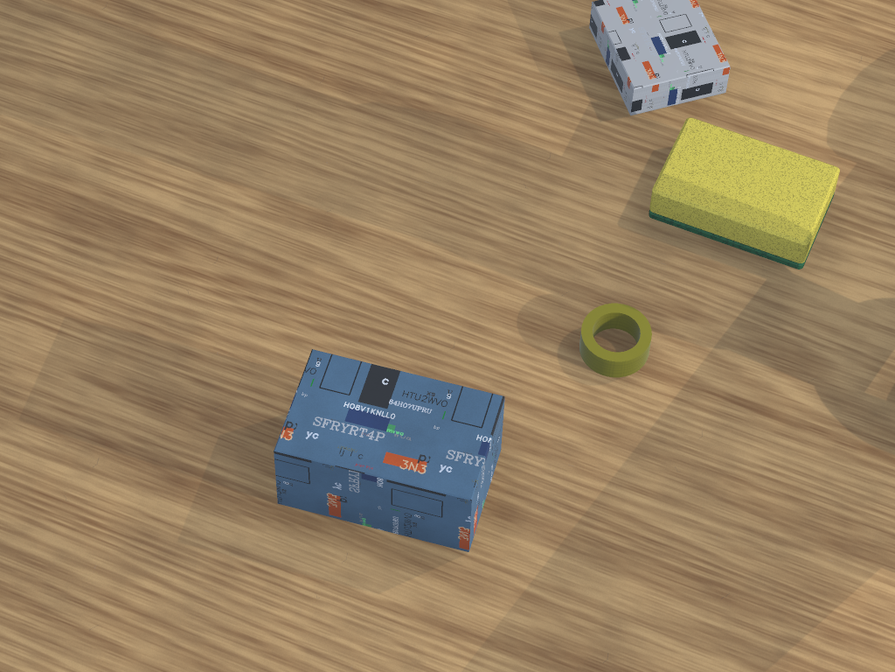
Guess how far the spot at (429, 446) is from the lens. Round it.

1.5 m

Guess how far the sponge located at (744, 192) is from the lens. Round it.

1.6 m

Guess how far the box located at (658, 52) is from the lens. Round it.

1.7 m

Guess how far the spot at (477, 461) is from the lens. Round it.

1.5 m

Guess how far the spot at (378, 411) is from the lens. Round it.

1.5 m

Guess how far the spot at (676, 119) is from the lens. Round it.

1.7 m

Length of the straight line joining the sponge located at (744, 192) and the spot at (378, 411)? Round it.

0.3 m

